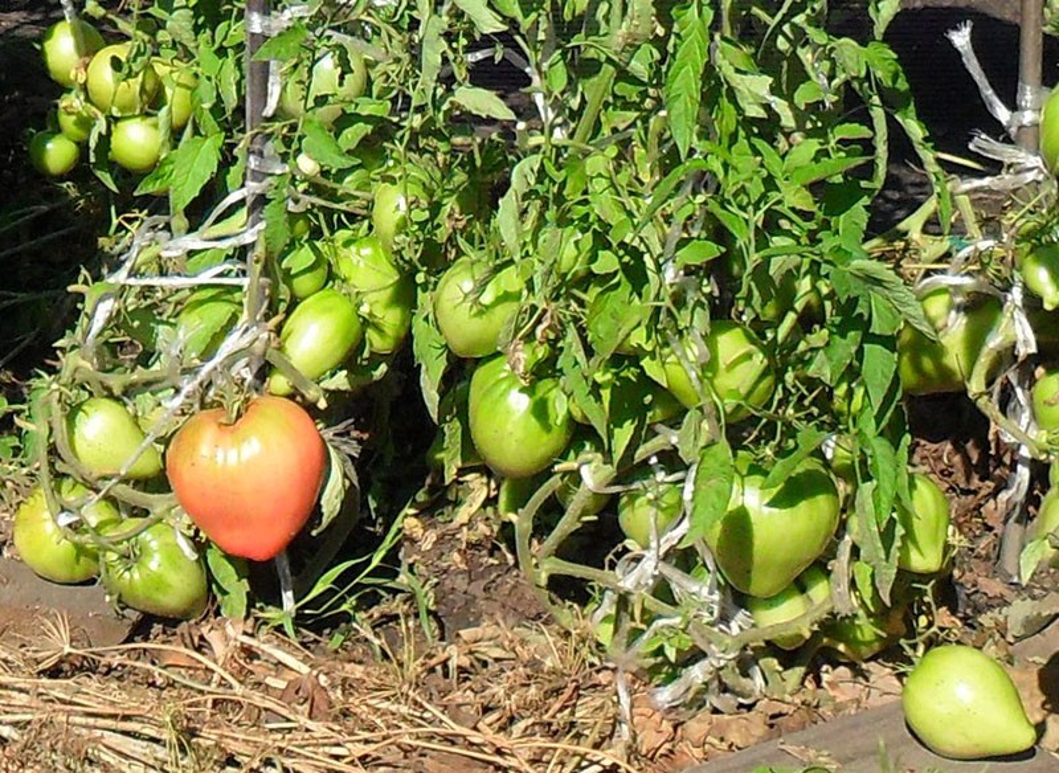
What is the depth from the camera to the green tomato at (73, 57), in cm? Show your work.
Edges: (86, 21), (52, 79)
Actual size across the view: about 12.4 cm
Size in pixels = sqrt((86 - 52)^2 + (79 - 21)^2) = 67 px
Focal length: about 1440 px
Distance = focal length * actual size / size in pixels = 1440 * 12.4 / 67 = 266.5 cm
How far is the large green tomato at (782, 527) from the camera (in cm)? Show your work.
Edges: (750, 457), (750, 597)
Actual size across the view: about 18.4 cm
Size in pixels = 597 - 457 = 140 px
Distance = focal length * actual size / size in pixels = 1440 * 18.4 / 140 = 189.3 cm
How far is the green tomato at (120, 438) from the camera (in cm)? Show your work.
Edges: (71, 447), (159, 448)
Actual size across the view: about 13.5 cm
Size in pixels = sqrt((159 - 71)^2 + (448 - 447)^2) = 88 px
Distance = focal length * actual size / size in pixels = 1440 * 13.5 / 88 = 220.9 cm
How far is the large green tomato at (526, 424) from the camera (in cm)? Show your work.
Edges: (504, 356), (505, 477)
Actual size across the view: about 17.1 cm
Size in pixels = sqrt((505 - 504)^2 + (477 - 356)^2) = 121 px
Distance = focal length * actual size / size in pixels = 1440 * 17.1 / 121 = 203.5 cm
